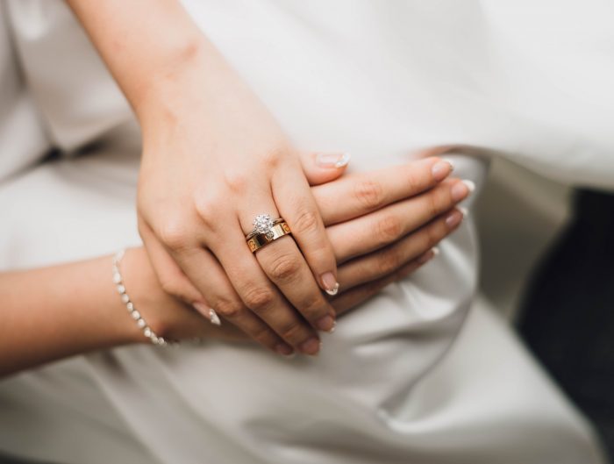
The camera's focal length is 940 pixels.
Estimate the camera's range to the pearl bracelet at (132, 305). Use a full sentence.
From the lens, the pearl bracelet at (132, 305) is about 19.5 inches away.
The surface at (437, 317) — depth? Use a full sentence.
The surface at (437, 317) is at a depth of 20.1 inches.
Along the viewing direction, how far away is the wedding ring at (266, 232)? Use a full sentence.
The camera depth at the wedding ring at (266, 232) is 17.7 inches.
